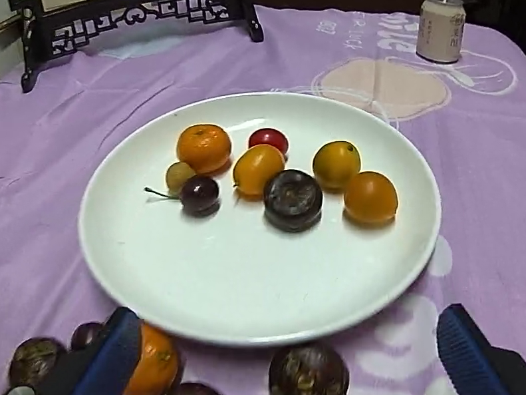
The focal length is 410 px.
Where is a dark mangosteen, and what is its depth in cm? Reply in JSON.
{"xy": [292, 198], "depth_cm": 28.0}
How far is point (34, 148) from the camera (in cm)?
37.8
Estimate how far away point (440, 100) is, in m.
0.431
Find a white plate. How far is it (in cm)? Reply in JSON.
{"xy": [245, 298], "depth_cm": 24.5}
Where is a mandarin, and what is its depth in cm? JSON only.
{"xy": [202, 148], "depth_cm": 31.4}
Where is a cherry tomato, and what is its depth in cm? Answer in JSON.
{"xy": [268, 138], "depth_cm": 32.7}
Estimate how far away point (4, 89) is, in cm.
52.5
